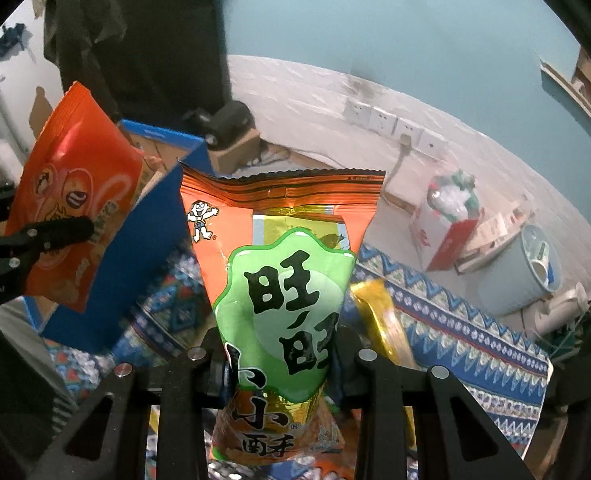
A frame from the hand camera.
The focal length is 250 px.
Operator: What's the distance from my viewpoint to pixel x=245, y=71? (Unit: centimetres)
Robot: 76.7
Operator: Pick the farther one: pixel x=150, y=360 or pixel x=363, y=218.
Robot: pixel x=150, y=360
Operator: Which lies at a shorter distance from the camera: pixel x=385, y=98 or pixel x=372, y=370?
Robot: pixel x=372, y=370
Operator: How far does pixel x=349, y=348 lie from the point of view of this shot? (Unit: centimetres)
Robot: 8.3
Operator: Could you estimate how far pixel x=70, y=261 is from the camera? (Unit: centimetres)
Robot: 15.0
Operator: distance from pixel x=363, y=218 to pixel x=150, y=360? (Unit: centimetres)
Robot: 29.1
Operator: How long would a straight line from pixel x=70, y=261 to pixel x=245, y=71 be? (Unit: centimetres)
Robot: 90.0
